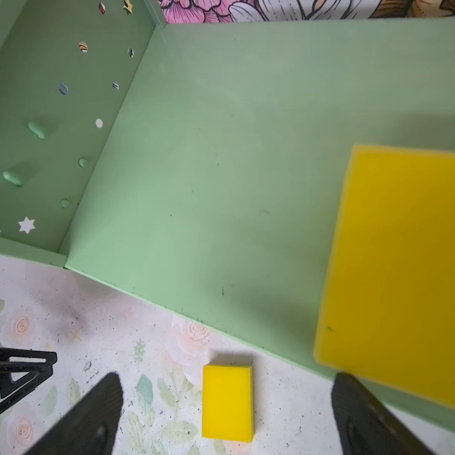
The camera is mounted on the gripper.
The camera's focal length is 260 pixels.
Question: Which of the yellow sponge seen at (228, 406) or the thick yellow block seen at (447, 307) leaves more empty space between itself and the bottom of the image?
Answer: the thick yellow block

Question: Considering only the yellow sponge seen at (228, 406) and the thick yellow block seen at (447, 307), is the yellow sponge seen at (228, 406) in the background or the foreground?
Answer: the background

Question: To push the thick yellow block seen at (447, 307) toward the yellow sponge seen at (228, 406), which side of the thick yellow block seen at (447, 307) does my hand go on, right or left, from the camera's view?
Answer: right

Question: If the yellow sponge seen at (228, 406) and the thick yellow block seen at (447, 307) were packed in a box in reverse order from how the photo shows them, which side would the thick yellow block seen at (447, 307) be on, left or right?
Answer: left

